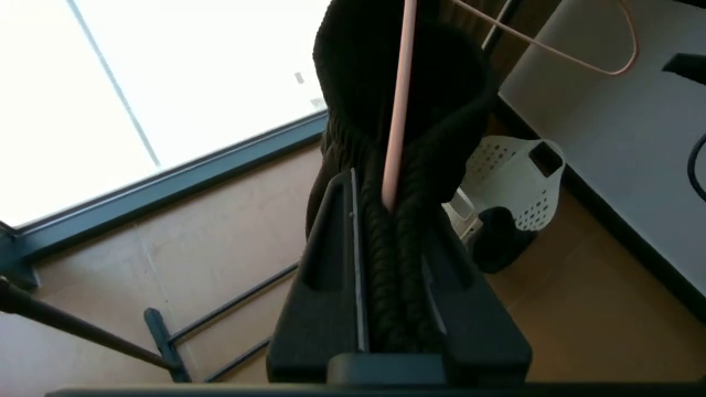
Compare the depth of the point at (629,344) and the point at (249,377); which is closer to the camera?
The point at (249,377)
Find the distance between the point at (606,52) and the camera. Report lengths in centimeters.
Approximately 132.6 cm
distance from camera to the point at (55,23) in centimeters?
Approximately 81.5 cm
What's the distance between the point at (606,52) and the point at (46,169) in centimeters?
Approximately 194.6 cm
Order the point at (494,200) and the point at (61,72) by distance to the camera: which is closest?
The point at (61,72)
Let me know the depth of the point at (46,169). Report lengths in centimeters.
Approximately 109.3 cm
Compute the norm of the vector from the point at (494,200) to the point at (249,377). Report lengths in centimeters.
Approximately 111.6 cm
